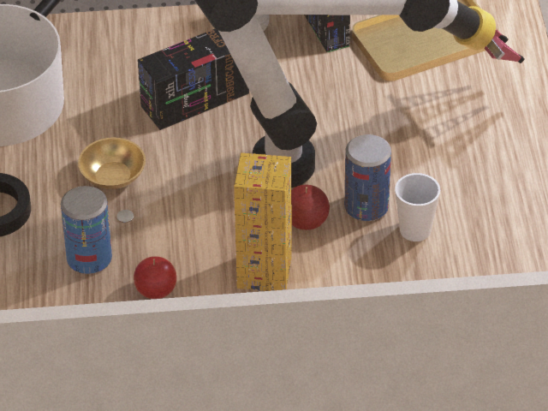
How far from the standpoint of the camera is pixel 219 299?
263.9 centimetres

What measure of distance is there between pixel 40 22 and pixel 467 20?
66.5 centimetres

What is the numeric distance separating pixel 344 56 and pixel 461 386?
95.1 centimetres

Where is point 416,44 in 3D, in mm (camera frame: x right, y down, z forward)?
(226, -255, 3612)

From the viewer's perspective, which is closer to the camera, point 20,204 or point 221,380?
point 221,380

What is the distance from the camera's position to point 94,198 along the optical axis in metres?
3.219

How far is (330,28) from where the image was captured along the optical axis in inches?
140.55

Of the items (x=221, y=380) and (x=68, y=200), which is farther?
(x=68, y=200)

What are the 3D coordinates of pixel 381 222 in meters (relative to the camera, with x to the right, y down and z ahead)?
(0.158, 0.025, 3.350)

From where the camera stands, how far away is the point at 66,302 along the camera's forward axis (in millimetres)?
3246

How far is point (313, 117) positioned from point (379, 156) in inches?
4.78

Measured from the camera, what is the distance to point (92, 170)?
341.8 centimetres

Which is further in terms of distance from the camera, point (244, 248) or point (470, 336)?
point (244, 248)

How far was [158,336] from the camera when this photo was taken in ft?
8.723

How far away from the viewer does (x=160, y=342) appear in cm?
266.7

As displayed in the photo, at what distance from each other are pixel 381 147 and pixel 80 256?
0.459 metres

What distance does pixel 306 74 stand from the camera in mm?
3572
